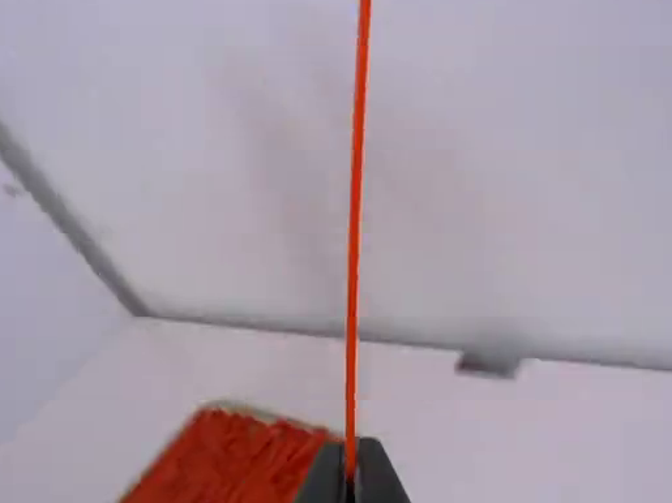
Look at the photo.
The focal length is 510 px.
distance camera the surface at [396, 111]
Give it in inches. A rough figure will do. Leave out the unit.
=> 17
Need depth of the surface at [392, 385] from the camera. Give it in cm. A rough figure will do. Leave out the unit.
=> 54
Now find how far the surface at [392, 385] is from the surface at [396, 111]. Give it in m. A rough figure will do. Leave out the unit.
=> 0.28
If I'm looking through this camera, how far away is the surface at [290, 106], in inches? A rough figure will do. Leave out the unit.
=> 20
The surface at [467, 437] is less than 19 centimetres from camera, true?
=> no
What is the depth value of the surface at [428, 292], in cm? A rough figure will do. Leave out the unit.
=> 54
